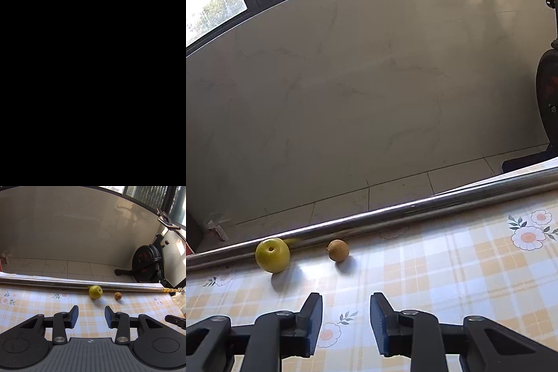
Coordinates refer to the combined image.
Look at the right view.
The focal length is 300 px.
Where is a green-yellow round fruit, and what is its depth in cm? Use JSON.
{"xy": [272, 254], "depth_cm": 37.8}
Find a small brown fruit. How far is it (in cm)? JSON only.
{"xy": [338, 250], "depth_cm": 36.2}
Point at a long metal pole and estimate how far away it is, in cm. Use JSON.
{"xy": [425, 210], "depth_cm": 36.3}
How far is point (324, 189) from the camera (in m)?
1.524
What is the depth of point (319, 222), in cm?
141.9
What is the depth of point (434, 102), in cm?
118.7
